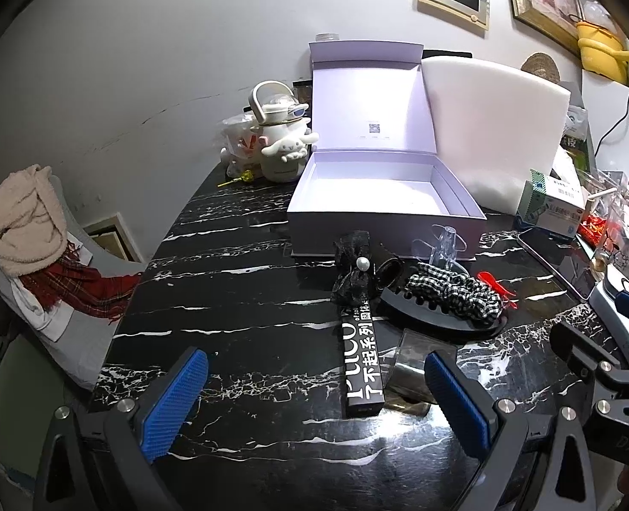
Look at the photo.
1. Between the point at [236, 143] and the point at [520, 213], which is at greater depth?
The point at [236, 143] is more distant.
2. the point at [228, 393] further from lens than the point at [214, 238]
Return a boolean.
false
3. Say whether the point at [515, 144] is located less than 50 cm from the camera that shot this. Return a boolean.
true
4. Which is closest to the camera between the point at [141, 388] and the point at [405, 470]?
It looks like the point at [405, 470] is nearer.
5. What's the 3D distance the point at [228, 393] to the point at [405, 470], in cm?
The distance is about 14.5 cm.
